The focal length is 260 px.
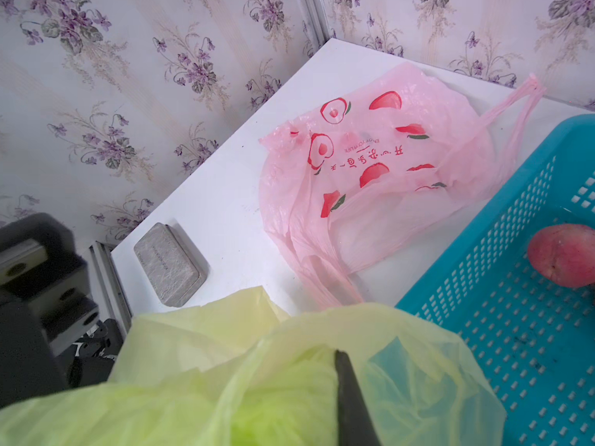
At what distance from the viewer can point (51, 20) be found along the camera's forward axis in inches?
17.47

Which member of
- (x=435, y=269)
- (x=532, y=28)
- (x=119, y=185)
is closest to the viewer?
(x=435, y=269)

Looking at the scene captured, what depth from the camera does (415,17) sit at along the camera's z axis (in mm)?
473

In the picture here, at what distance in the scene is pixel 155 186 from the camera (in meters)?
0.665

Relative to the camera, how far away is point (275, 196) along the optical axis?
46.0 cm

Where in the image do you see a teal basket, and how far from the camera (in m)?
[527,315], 0.263 m

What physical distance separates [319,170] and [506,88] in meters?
0.342

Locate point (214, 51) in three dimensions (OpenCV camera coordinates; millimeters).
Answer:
(-175, -350, 588)

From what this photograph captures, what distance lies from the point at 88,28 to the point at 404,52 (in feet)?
1.918

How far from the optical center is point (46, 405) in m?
0.076

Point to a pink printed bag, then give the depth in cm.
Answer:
(375,169), 42.6 cm

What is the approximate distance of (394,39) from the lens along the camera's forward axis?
0.540 metres

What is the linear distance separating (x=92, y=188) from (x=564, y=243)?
782 millimetres

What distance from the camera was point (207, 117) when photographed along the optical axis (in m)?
0.653

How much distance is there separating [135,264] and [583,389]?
2.236 ft

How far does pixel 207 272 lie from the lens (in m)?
0.476

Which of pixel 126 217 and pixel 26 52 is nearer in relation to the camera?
pixel 26 52

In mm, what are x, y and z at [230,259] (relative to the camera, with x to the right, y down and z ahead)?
(-112, 58, 468)

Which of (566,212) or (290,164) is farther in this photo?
(290,164)

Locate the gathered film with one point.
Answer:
(275,390)
